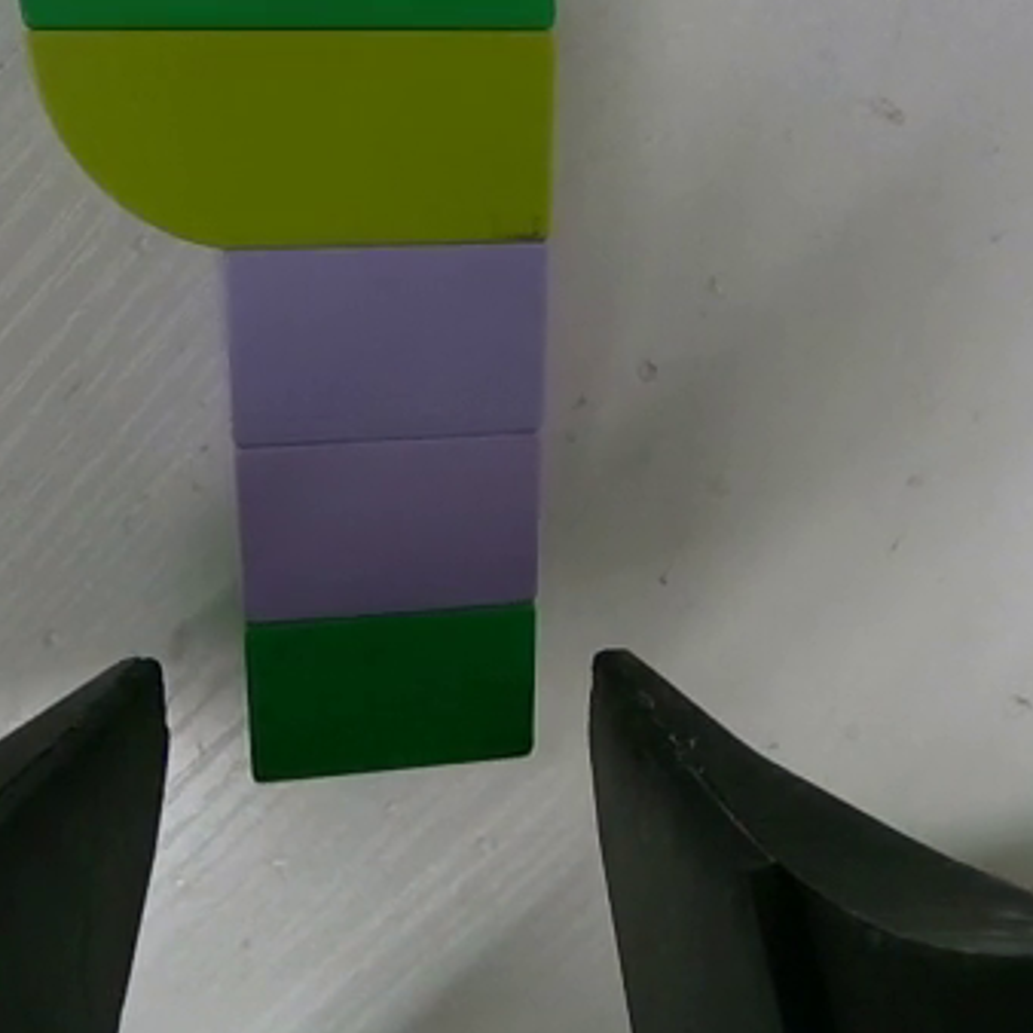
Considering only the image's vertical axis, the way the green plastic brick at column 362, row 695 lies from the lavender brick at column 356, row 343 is down.
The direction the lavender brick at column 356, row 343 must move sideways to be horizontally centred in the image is right.
